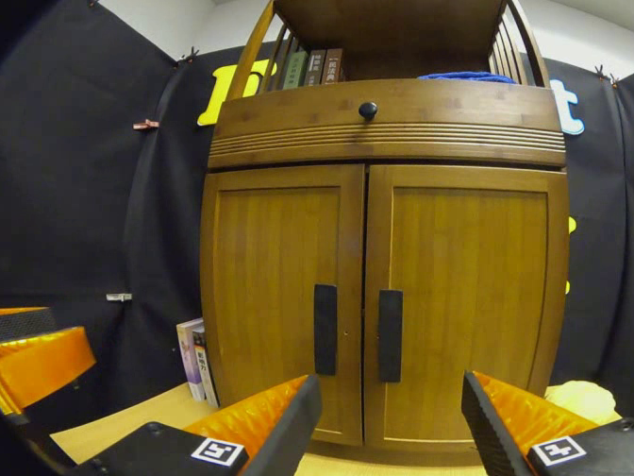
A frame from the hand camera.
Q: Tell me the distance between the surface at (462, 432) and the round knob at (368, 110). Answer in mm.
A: about 572 millimetres
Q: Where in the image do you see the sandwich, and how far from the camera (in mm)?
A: I can't answer that: there isn't a sandwich in the photo.
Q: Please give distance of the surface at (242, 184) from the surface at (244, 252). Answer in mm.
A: about 117 millimetres
